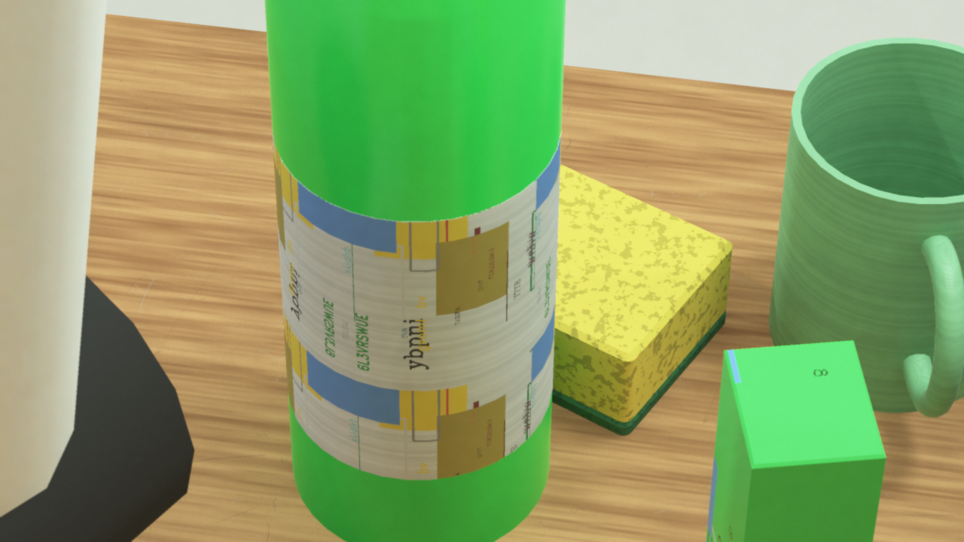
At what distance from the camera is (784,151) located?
1098 mm

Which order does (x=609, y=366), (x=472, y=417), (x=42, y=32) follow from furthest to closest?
1. (x=609, y=366)
2. (x=472, y=417)
3. (x=42, y=32)

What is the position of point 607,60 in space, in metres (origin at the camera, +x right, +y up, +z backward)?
(0.110, 0.185, -2.537)

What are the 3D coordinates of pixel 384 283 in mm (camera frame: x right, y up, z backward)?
(-29, -4, -864)

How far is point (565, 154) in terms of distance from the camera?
3.594 ft

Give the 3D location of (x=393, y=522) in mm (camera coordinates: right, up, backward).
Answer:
(-29, -82, -942)

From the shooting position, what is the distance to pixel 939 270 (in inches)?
36.63

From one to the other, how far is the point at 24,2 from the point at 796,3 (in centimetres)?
204.3

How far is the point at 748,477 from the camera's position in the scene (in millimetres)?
757

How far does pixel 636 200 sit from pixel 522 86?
0.659ft

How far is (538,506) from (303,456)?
0.270ft

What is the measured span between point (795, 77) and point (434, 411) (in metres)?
1.659

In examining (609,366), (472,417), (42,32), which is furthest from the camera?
(609,366)

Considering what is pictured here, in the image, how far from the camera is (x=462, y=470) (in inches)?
36.49

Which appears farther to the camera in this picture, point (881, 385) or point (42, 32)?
point (881, 385)

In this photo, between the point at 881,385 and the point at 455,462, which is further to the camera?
the point at 881,385

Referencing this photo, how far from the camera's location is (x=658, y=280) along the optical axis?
0.991 m

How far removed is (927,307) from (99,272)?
30.1 centimetres

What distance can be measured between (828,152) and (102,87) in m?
0.292

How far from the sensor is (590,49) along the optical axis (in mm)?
2548

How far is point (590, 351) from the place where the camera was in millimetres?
974

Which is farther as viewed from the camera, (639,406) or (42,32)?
(639,406)

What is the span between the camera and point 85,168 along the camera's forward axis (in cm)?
67.1
